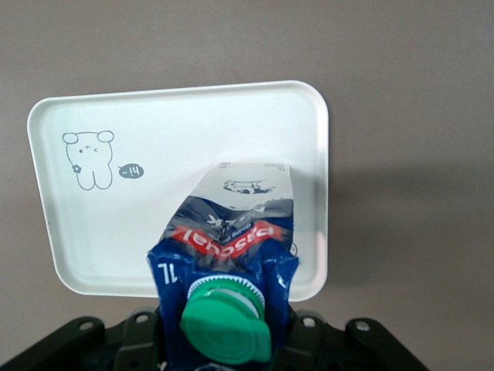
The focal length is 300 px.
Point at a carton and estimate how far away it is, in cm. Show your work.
Location: (229, 264)
Opposite edges: (150, 267), (297, 267)
Size in the image = 297 - 150 = 147 px
Physical size ~ 5.5 cm
Depth = focal length * physical size / size in the image = 300 * 5.5 / 147 = 11.2 cm
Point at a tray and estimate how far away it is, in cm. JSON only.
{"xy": [115, 232], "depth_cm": 33.1}
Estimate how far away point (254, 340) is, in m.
0.102
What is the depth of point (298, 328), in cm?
11.2
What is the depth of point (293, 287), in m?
0.308
